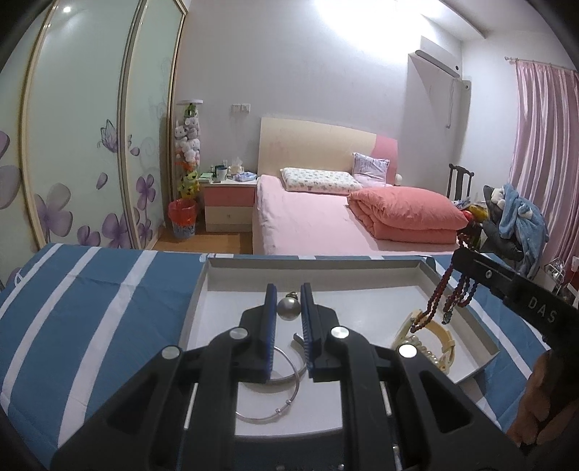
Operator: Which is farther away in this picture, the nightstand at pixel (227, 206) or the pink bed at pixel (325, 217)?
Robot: nightstand
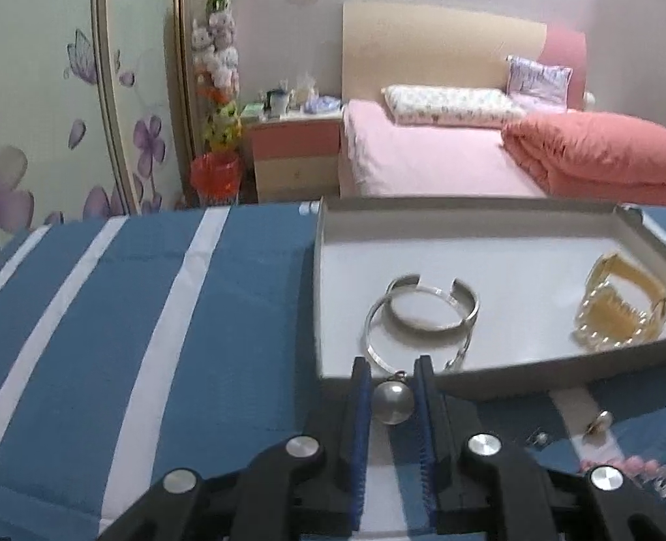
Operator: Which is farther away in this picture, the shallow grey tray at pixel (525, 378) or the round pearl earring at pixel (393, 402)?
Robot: shallow grey tray
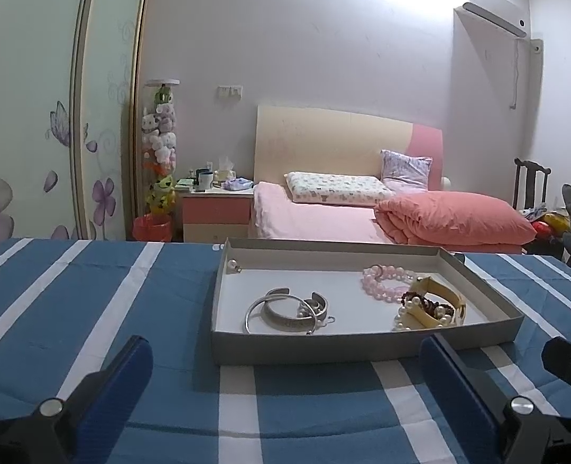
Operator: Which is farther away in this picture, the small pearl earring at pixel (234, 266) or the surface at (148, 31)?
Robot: surface at (148, 31)
